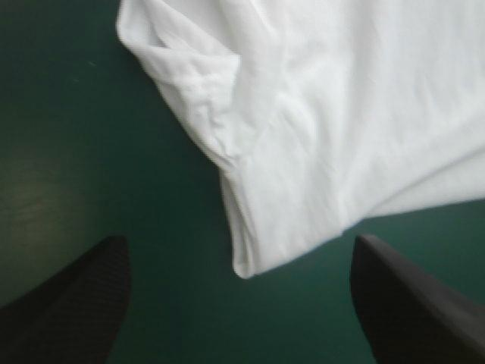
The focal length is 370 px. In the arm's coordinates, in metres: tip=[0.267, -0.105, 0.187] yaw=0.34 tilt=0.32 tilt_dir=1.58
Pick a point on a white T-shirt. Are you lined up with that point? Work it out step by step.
White T-shirt: pixel (336, 111)
Going straight down, the gripper lands at: (222, 204)
Offset right in the image ≈ 0.069 m
Offset up in the image ≈ 0.055 m
Image right, in the arm's axes = (cos(yaw), sin(yaw)) = (cos(0.34), sin(0.34)) = (0.943, 0.333)
Image up, in the arm's axes = (-sin(yaw), cos(yaw)) = (-0.333, 0.943)
Move = offset right * image right + offset up * image up = 0.069 * (0.943, 0.333) + 0.055 * (-0.333, 0.943) = (0.047, 0.075) m
Goal = tip + move = (0.267, -0.105) + (0.047, 0.075) = (0.314, -0.030) m
Distance to move = sqrt(0.047^2 + 0.075^2) = 0.089 m
Lined up (within 0.02 m)? 0.089 >= 0.02, so no
